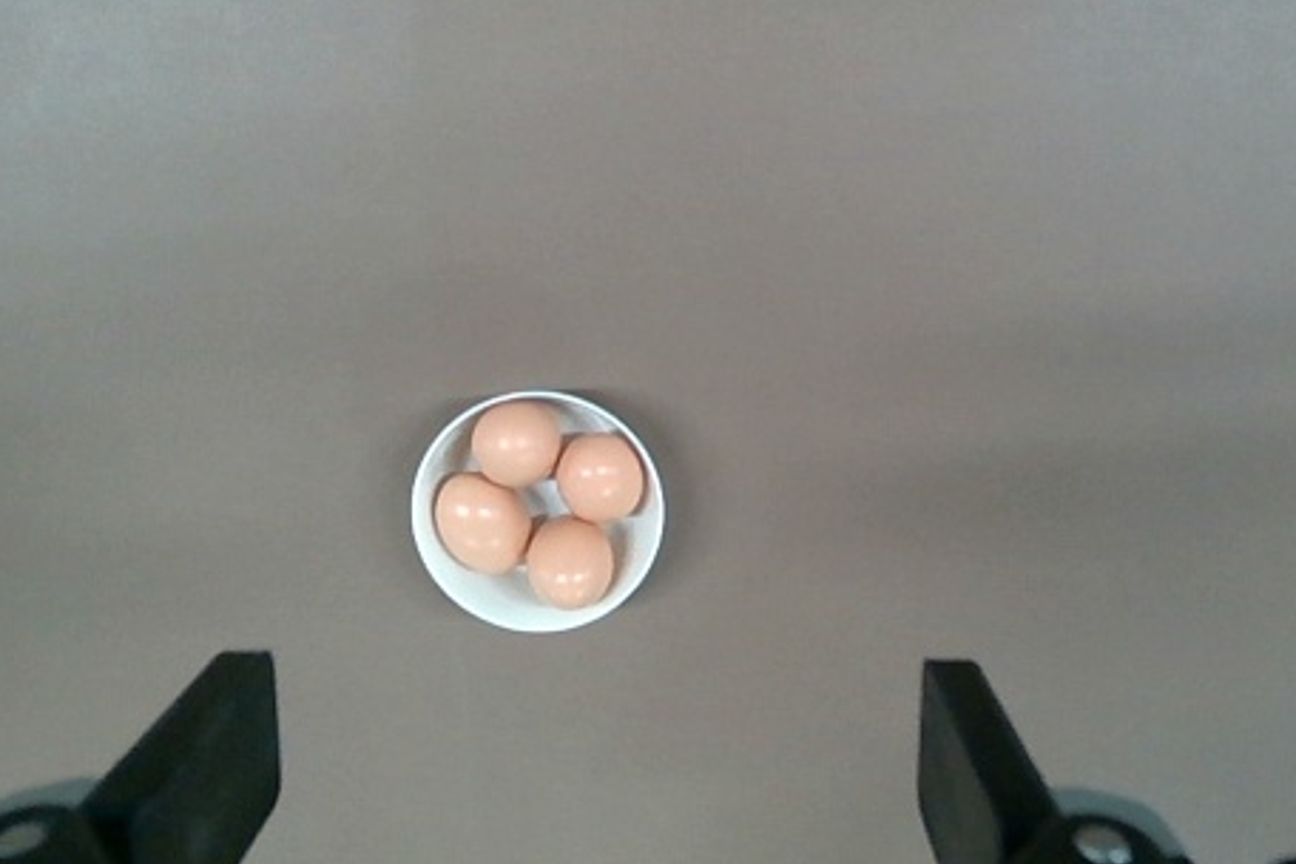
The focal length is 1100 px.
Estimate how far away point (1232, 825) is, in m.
0.599
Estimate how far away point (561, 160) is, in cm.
54.0
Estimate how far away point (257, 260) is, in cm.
54.3
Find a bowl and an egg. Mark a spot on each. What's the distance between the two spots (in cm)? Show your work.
Bowl: pixel (507, 603), depth ≈ 53.2 cm
Egg: pixel (569, 555), depth ≈ 51.5 cm
Offset in the image plane ≈ 4.3 cm
Depth offset = 53.2 − 51.5 = 1.7 cm
Straight-line distance = √(offset in the image plane² + depth offset²) = √(4.3² + 1.7²) = 4.6 cm
